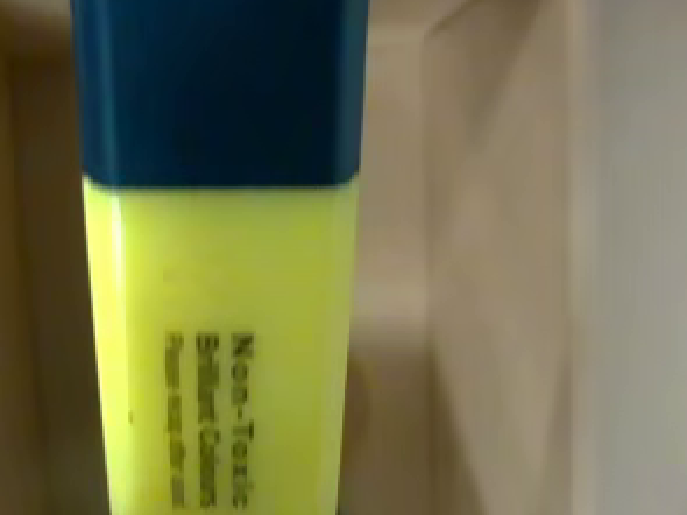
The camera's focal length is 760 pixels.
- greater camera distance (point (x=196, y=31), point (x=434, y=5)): Point (x=434, y=5).
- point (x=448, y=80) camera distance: 233 millimetres.
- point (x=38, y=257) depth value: 231 millimetres.
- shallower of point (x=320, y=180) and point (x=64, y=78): Point (x=320, y=180).
